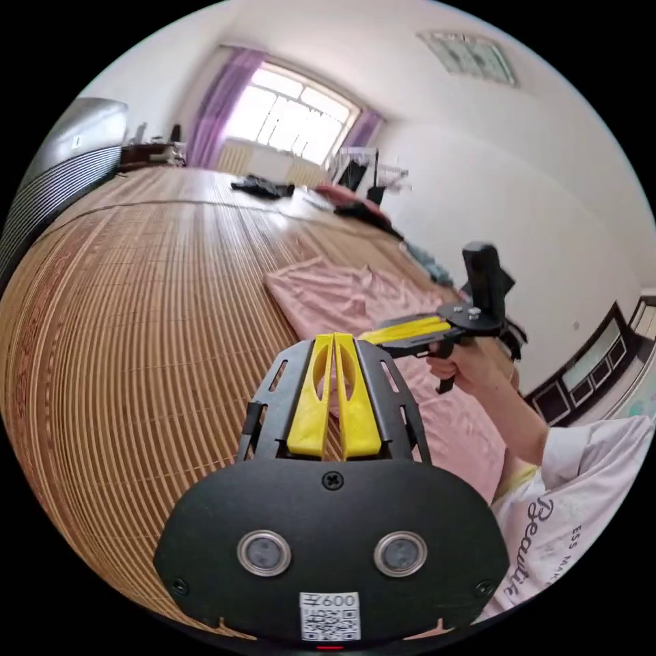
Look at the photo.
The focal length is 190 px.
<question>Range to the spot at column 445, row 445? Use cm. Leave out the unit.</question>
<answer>35.8</answer>
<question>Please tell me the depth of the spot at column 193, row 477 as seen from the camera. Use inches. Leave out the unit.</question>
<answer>6.2</answer>
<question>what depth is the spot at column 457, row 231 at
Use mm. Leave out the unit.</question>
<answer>2693</answer>
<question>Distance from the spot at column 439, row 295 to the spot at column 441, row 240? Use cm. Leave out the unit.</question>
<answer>264.1</answer>
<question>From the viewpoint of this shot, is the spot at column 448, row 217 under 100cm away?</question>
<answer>no</answer>
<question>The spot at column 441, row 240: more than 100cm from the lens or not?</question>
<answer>yes</answer>
